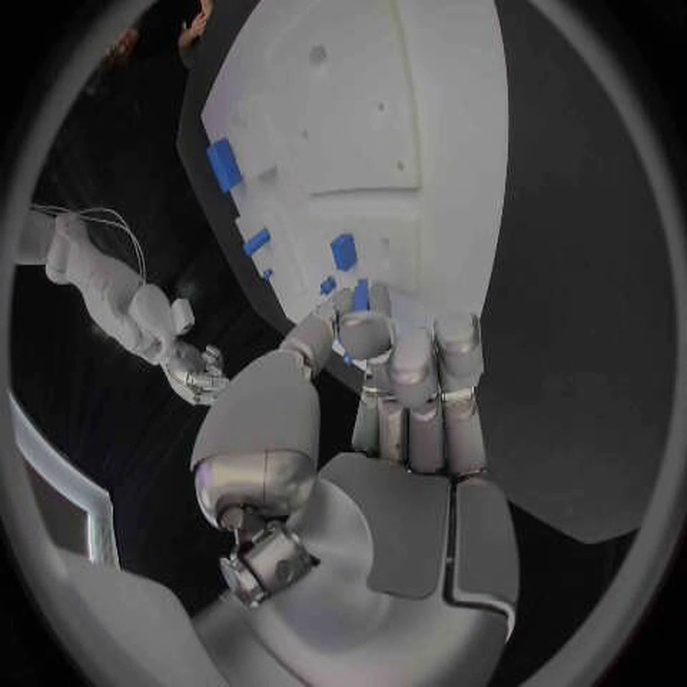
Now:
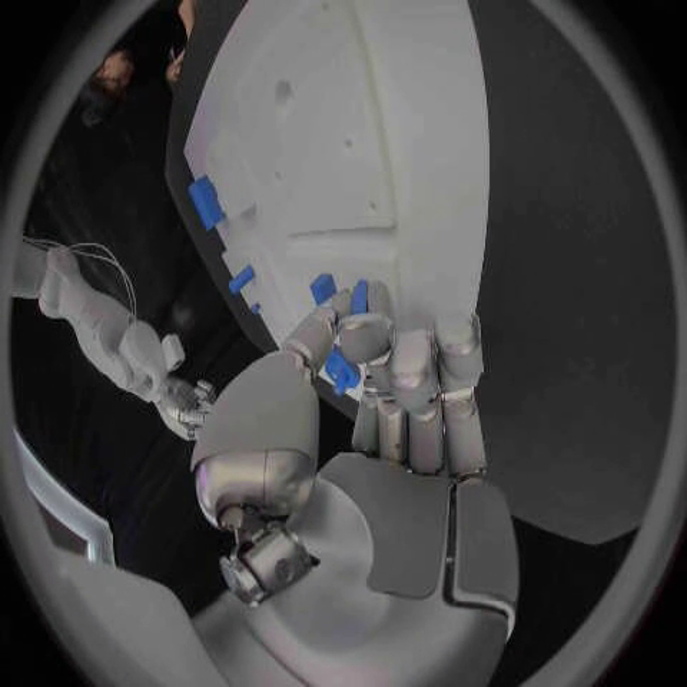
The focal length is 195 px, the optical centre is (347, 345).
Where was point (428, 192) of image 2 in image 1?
[454, 159]
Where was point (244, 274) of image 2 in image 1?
[258, 237]
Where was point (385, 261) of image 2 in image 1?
[408, 222]
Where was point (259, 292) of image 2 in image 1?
[273, 257]
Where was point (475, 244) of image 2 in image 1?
[496, 212]
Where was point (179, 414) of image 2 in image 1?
[187, 376]
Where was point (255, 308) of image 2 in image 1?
[266, 275]
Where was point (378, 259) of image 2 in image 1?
[401, 220]
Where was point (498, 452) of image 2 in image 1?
[503, 434]
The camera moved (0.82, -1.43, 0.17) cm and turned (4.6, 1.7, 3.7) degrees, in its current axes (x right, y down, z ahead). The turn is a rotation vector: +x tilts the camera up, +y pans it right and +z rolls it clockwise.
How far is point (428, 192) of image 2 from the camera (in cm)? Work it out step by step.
In image 1: (454, 159)
Lens distortion: too large to triangulate
Depth ≈ 8.4 cm
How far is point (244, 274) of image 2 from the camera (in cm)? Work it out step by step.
In image 1: (258, 237)
Lens distortion: too large to triangulate
Depth ≈ 23.0 cm
